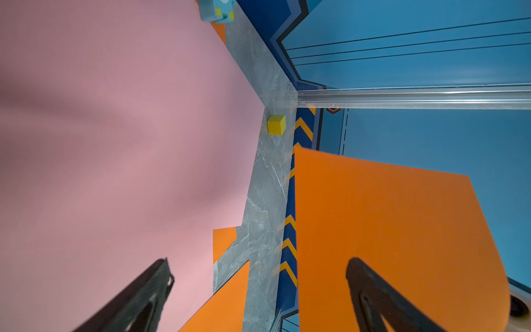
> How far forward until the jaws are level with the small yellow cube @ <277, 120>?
30.4 centimeters
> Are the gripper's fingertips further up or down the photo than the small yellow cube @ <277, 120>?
down
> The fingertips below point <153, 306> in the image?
no
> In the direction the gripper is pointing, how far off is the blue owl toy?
17.2 centimeters
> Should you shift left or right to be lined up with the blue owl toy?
left
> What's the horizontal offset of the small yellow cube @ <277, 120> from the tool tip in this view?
right 3.5 centimeters
